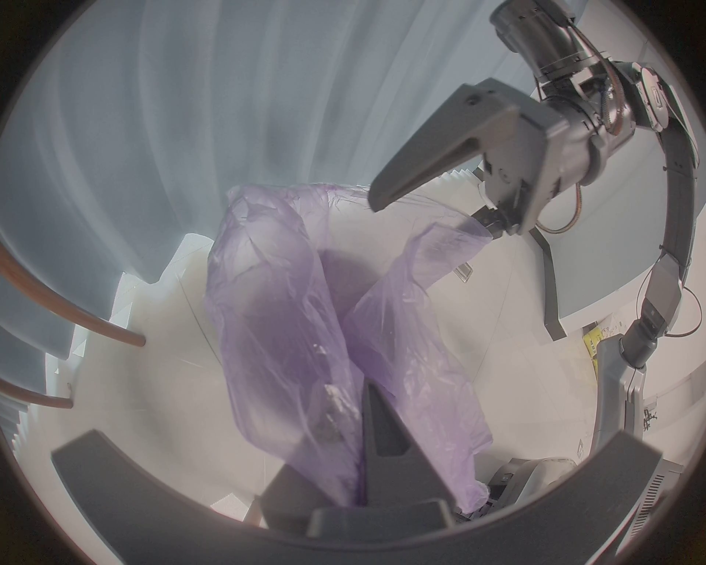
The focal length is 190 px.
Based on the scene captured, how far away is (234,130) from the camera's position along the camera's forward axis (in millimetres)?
255

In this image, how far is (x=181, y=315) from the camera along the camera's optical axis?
0.334 metres

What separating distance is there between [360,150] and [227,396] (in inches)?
27.27

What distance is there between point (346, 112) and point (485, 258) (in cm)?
84.8

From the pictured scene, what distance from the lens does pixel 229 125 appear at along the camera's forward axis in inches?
9.27

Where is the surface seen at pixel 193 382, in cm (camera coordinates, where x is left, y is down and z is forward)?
(32.2, 19.9, 28.7)

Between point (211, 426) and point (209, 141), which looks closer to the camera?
point (209, 141)

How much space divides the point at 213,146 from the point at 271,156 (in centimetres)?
17.9

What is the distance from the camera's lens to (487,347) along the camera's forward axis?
0.569 m

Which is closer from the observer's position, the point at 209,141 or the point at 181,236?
the point at 209,141

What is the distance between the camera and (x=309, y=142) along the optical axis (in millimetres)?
354

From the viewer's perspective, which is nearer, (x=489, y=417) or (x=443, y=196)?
(x=489, y=417)

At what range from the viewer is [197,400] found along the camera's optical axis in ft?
0.901

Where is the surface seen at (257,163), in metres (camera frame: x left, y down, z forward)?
(0.226, -0.286, 0.379)

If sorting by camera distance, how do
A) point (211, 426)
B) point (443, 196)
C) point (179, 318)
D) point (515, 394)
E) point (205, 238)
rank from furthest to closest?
point (443, 196)
point (515, 394)
point (205, 238)
point (179, 318)
point (211, 426)

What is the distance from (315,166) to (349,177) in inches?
4.54

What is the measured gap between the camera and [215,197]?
0.295 metres

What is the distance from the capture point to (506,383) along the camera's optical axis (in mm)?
523

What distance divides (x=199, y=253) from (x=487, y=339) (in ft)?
3.095

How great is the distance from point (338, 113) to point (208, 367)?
66.4 cm

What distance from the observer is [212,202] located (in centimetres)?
30.2

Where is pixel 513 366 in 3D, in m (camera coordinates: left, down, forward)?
(-0.623, 0.324, 0.567)

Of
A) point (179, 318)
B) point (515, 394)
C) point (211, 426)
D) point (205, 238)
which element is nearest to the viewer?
point (211, 426)
